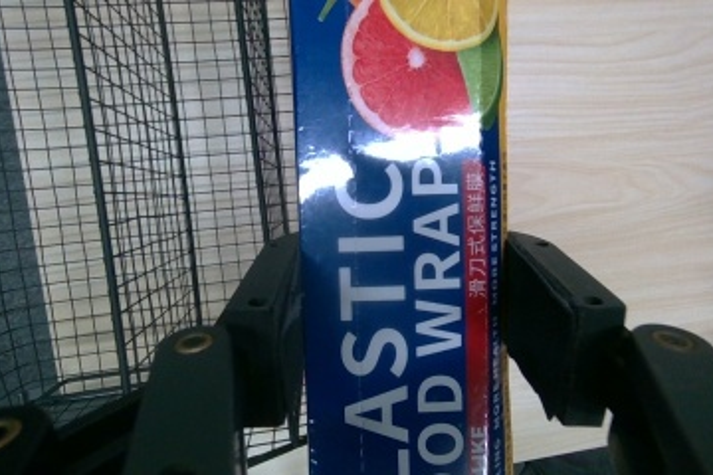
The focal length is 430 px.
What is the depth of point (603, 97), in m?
0.372
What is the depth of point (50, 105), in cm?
31.5
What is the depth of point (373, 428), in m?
0.088
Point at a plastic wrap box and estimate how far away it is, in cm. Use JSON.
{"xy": [399, 228], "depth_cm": 8.7}
